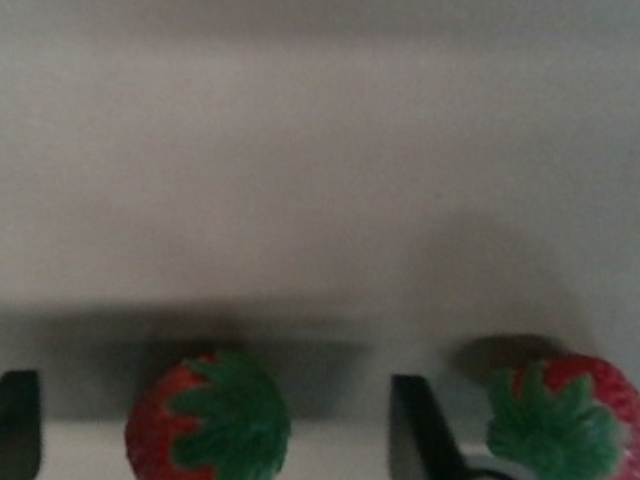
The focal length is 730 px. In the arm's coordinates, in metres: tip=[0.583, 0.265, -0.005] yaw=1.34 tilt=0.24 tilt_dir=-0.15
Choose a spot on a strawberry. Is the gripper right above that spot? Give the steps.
Strawberry: pixel (209, 432)
Going straight down, the gripper lands at: (221, 400)
Offset right in the image: about -0.001 m
Offset up in the image: about 0.010 m, ignoring height (the point only appears below the landing spot because of the viewpoint)
Image right, in the arm's axes = (cos(yaw), sin(yaw)) = (cos(1.34), sin(1.34)) = (0.229, 0.973)
Image up, in the arm's axes = (-sin(yaw), cos(yaw)) = (-0.973, 0.229)
Move = offset right * image right + offset up * image up = -0.001 * (0.229, 0.973) + 0.010 * (-0.973, 0.229) = (-0.010, 0.001) m
New position = tip + move = (0.583, 0.265) + (-0.010, 0.001) = (0.573, 0.266) m
Distance to move = sqrt((-0.010)^2 + 0.001^2) = 0.010 m
Lined up (within 0.02 m)? 0.010 < 0.02, so yes
